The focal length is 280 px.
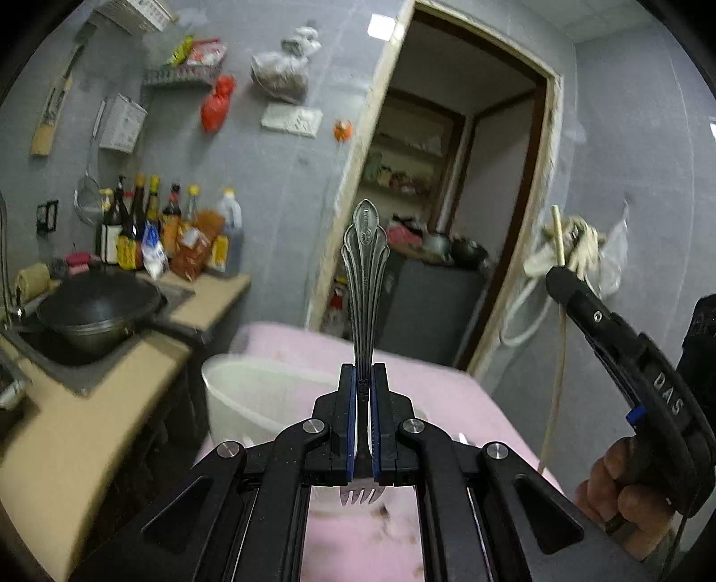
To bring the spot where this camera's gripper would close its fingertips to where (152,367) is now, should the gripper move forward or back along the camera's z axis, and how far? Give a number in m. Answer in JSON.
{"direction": "forward", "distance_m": 0.185}

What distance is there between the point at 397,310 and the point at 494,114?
5.121ft

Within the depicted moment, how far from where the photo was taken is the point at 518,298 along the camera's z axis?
0.85 metres

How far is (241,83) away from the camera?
1.962 ft

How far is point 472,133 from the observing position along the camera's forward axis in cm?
171.3

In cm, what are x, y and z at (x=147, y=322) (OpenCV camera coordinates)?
(-34.4, 3.3, 34.9)

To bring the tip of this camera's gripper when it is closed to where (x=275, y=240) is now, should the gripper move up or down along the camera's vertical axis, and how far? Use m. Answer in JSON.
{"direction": "up", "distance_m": 0.222}

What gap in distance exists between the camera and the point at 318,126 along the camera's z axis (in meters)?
0.69

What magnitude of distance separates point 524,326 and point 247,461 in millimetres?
1176

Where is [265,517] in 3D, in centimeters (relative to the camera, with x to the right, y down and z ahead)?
(-2.1, 4.8, 4.4)

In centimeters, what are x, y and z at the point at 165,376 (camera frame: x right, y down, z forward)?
(-27.9, 10.7, 31.3)

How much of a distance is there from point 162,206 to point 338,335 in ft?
4.76

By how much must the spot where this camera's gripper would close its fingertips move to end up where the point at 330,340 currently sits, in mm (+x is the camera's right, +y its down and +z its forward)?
(-58, 43, 419)

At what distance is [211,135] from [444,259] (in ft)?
3.96

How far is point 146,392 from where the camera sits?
0.27 m

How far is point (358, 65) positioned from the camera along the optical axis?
630mm

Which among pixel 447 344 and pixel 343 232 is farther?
pixel 447 344

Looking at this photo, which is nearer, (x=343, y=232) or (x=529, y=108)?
(x=343, y=232)

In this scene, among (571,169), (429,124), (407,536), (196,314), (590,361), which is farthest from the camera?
(429,124)

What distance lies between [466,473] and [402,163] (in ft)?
7.46

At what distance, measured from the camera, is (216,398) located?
172mm

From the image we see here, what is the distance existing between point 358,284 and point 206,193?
83.0cm

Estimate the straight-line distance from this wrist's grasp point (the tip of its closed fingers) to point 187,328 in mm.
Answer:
328

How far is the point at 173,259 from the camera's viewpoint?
64.2cm

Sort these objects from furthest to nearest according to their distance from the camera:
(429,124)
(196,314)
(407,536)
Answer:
(429,124) → (196,314) → (407,536)

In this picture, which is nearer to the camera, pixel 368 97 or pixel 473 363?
pixel 368 97

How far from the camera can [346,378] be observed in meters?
0.11
